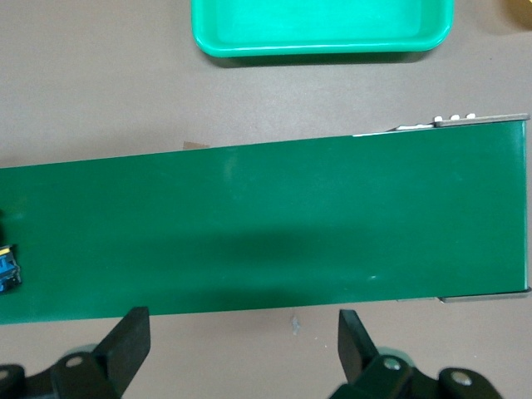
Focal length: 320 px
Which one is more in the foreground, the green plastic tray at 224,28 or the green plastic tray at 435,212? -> It looks like the green plastic tray at 435,212 is nearer.
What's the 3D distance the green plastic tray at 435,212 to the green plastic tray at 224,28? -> I get 27.8cm.
